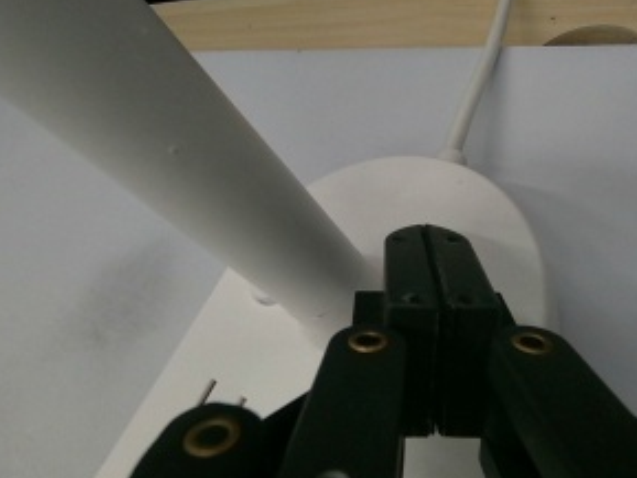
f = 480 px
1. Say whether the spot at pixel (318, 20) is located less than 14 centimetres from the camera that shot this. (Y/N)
N
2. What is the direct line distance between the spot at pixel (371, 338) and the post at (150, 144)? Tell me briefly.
The distance is about 4.1 centimetres.
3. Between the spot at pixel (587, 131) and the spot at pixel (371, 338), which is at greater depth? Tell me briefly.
The spot at pixel (587, 131) is farther.
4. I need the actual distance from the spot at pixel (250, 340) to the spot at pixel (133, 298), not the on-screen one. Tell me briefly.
The distance is about 10.7 centimetres.
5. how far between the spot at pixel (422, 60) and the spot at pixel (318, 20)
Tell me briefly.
My estimate is 12.2 centimetres.
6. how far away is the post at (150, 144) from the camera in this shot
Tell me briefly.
It's about 6.9 centimetres away.
